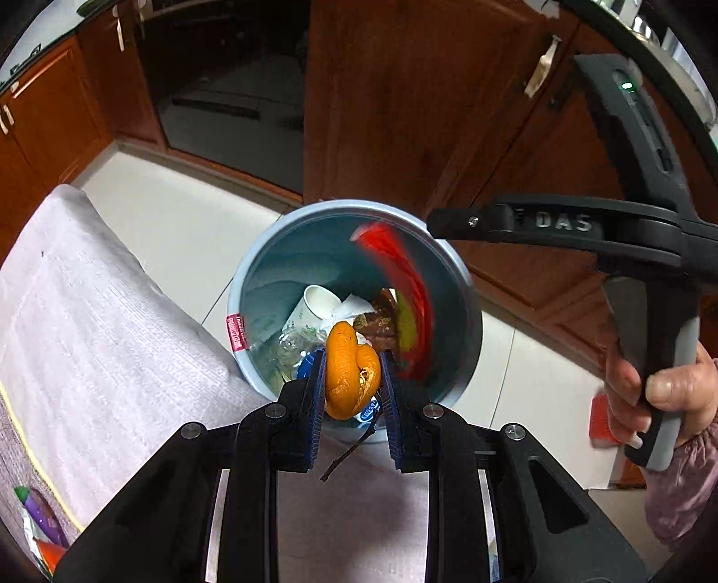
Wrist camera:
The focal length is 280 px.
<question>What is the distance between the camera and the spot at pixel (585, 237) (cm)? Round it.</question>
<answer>7 cm</answer>
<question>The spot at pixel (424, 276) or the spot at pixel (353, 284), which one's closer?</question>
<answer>the spot at pixel (424, 276)</answer>
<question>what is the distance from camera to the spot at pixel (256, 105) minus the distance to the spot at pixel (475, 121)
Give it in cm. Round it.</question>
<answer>14 cm</answer>
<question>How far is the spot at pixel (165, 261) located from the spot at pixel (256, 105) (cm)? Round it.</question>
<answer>52 cm</answer>
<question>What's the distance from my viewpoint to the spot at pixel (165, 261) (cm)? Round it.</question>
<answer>70 cm</answer>
